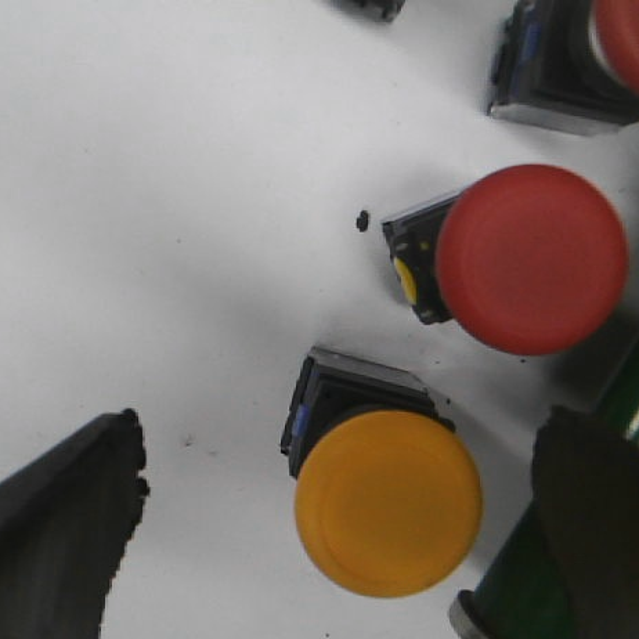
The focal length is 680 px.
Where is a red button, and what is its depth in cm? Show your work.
Pixel: (530, 266)
Edge pixels: (436, 259), (627, 259)
Size in the image = 627 - 436 = 191 px
True size ~ 3.8 cm
Distance = focal length * true size / size in the image = 680 * 3.8 / 191 = 13.5 cm
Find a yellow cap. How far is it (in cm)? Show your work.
Pixel: (389, 498)
Edge pixels: (388, 411), (388, 596)
Size in the image = 596 - 411 = 185 px
True size ~ 3.7 cm
Distance = focal length * true size / size in the image = 680 * 3.7 / 185 = 13.6 cm
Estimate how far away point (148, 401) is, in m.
0.20
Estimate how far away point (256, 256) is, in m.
0.20
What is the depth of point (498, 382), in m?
0.21
